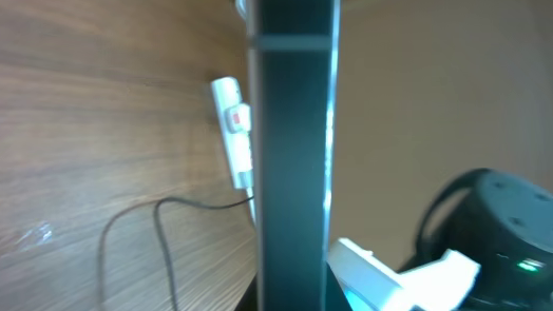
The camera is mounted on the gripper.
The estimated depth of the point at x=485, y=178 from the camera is 185 millimeters.
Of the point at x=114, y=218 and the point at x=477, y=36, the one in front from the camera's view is the point at x=114, y=218.
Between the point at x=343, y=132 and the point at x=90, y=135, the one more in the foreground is the point at x=90, y=135.
